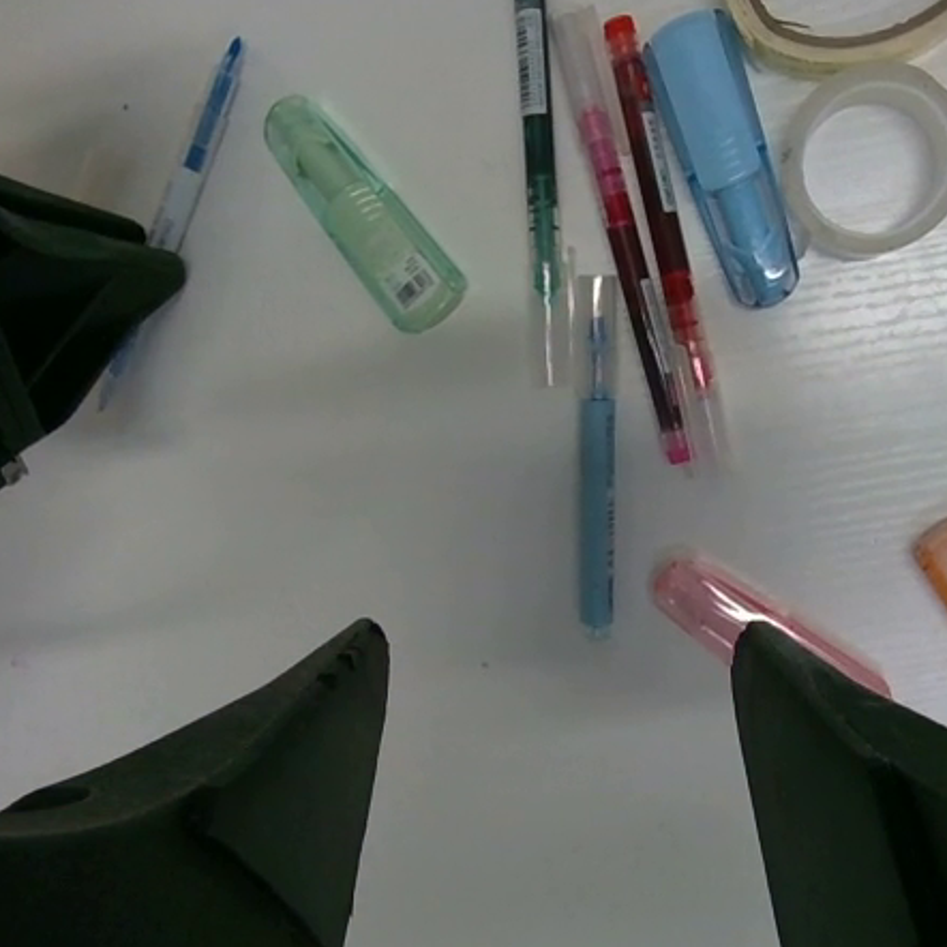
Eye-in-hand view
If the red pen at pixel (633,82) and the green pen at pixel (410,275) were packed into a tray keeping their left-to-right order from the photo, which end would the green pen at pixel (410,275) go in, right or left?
Left
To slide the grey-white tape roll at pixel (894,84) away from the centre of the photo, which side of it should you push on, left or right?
Left
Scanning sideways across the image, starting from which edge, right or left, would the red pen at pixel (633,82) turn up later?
Left
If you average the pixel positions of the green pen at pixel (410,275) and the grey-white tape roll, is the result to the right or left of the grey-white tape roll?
Left
